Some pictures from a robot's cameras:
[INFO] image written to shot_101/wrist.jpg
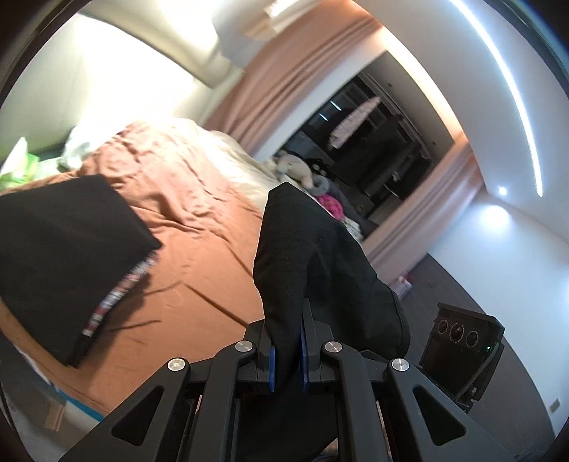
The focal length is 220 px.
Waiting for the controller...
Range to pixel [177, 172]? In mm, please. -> 580 millimeters
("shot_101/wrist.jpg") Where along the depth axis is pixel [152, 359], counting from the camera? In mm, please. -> 261 millimeters
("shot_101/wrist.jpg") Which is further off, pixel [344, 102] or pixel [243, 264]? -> pixel [344, 102]
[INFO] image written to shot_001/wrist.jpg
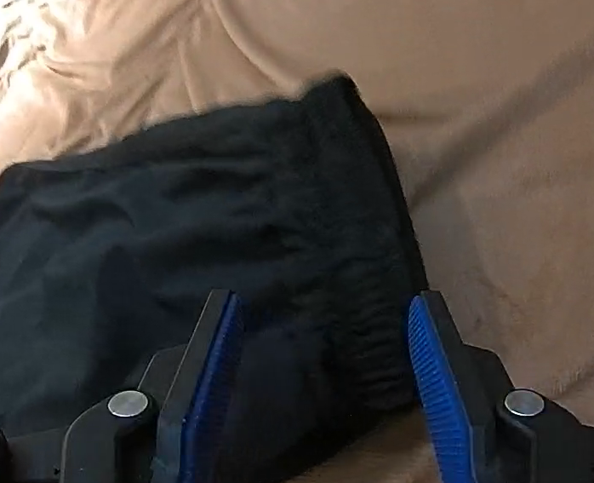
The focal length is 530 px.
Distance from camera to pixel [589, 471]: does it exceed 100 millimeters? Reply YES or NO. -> NO
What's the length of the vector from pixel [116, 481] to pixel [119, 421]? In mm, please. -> 14 millimeters
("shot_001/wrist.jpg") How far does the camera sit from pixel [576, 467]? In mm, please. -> 68 millimeters
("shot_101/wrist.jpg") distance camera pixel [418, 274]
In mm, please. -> 2088 millimeters
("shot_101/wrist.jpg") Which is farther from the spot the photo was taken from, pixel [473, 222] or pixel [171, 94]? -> pixel [473, 222]
